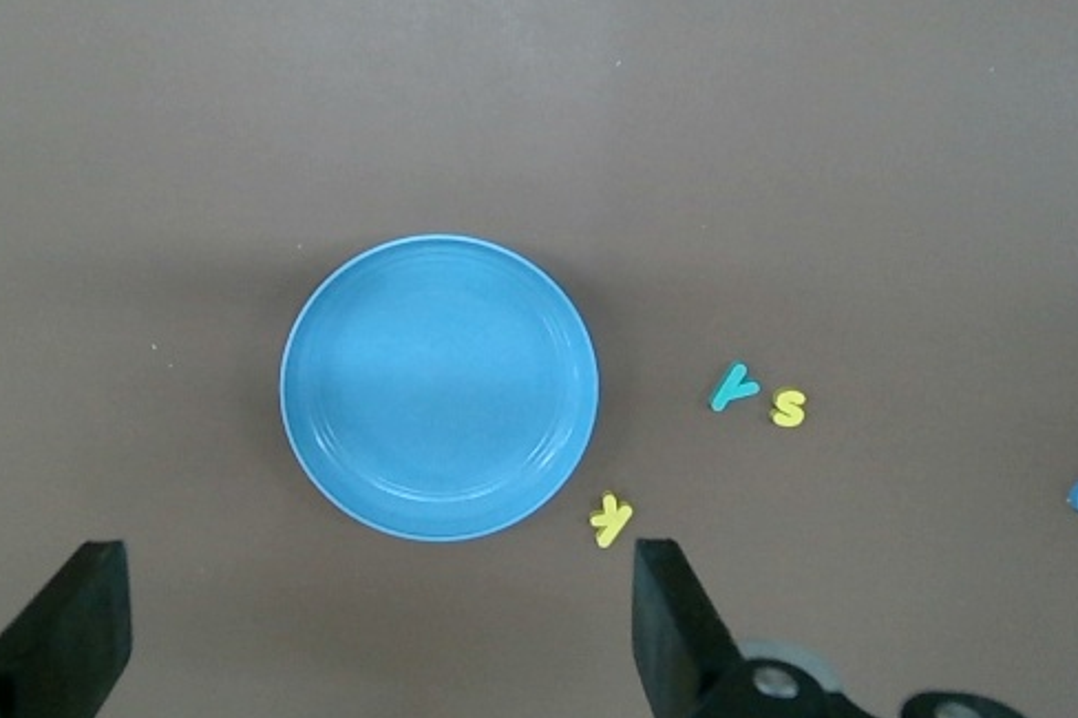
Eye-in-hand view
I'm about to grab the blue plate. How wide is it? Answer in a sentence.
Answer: The real-world width of the blue plate is close to 19.6 cm.
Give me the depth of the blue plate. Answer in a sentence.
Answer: Seen from the camera, the blue plate lies at a depth of 55.1 cm.
